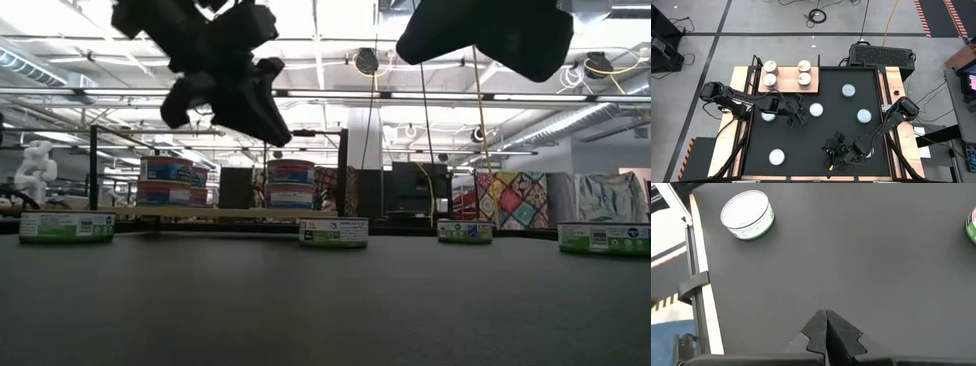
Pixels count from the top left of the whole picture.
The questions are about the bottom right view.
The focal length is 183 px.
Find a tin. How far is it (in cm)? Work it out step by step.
Pixel: (747, 214)
Edge pixels: (731, 232), (766, 197)
Apparent size = sqrt((766 - 731)**2 + (232 - 197)**2) = 49 px
Real size ~ 8.2 cm
Depth = focal length * real size / apparent size = 183 * 8.2 / 49 = 30.6 cm
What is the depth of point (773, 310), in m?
0.246
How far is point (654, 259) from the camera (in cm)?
165.3
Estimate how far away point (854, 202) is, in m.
0.296
